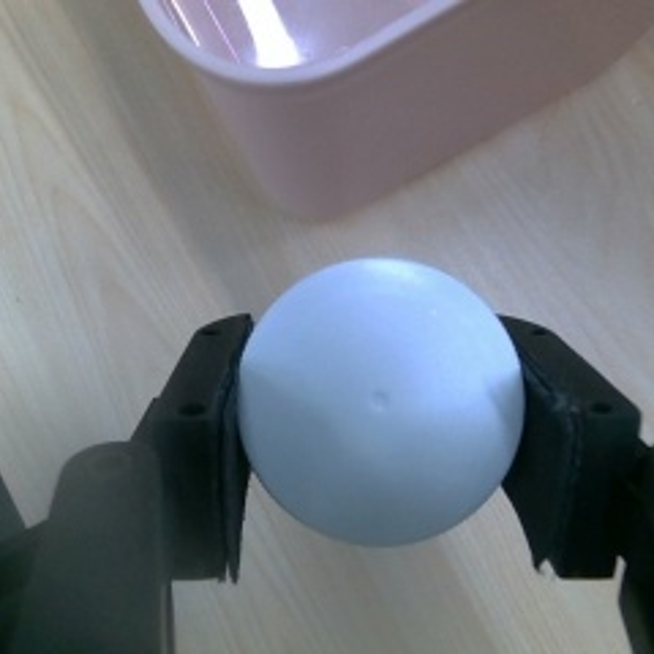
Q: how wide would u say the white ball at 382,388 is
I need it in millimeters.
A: 41 mm
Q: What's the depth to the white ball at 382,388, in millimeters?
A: 82 mm
